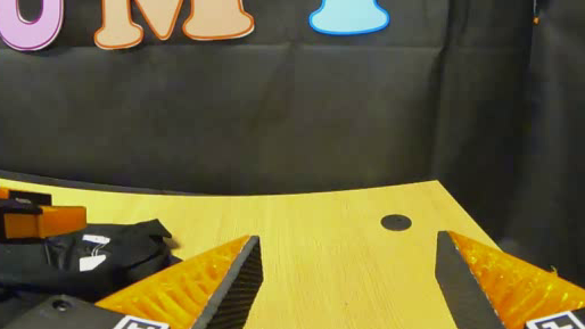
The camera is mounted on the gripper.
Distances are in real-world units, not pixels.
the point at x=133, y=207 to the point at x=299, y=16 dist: 0.545 m
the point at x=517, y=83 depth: 0.728 m
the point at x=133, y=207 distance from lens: 0.716 m
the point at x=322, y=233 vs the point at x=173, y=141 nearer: the point at x=322, y=233
